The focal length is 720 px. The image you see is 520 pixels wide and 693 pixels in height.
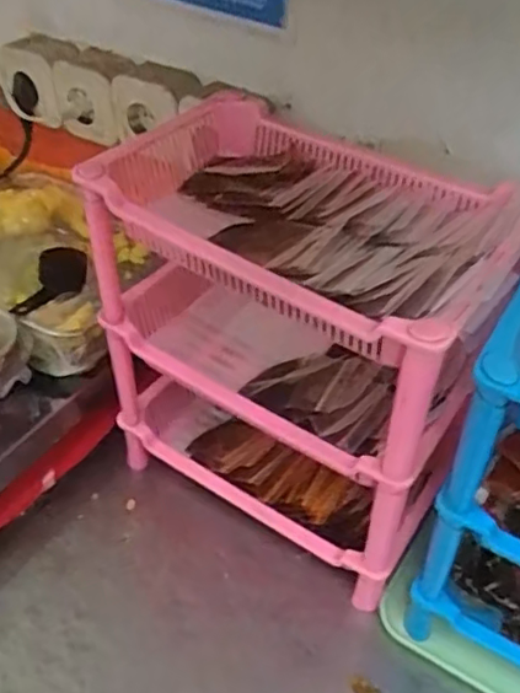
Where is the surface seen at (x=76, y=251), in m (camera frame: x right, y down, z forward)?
(-0.204, -0.106, 0.807)

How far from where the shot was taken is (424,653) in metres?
0.621

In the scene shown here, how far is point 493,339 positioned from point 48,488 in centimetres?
49.5

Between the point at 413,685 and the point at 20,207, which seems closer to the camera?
the point at 413,685

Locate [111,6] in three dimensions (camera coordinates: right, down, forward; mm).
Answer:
(-154, -352, 753)

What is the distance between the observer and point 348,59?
628 millimetres

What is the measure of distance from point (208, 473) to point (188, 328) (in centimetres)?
14.0

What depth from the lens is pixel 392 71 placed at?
0.615 m

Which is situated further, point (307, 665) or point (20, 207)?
point (20, 207)

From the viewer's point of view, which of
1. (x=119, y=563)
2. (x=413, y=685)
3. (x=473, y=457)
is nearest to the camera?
(x=473, y=457)

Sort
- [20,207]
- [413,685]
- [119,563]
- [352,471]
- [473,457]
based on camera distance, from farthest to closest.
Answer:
[20,207] → [119,563] → [413,685] → [352,471] → [473,457]

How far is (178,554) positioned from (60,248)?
368mm

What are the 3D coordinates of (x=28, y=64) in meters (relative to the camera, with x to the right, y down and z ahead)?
(-0.258, -0.315, 0.815)

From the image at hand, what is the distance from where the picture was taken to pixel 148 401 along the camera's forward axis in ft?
2.451

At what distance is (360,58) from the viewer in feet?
2.045

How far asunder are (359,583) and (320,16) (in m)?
0.505

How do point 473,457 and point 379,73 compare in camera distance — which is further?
point 379,73

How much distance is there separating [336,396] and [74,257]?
374 mm

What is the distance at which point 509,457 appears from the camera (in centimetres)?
56.5

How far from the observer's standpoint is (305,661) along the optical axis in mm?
614

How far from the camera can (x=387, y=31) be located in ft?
1.954

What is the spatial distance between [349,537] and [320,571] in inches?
2.72

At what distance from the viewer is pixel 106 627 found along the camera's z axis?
642 mm
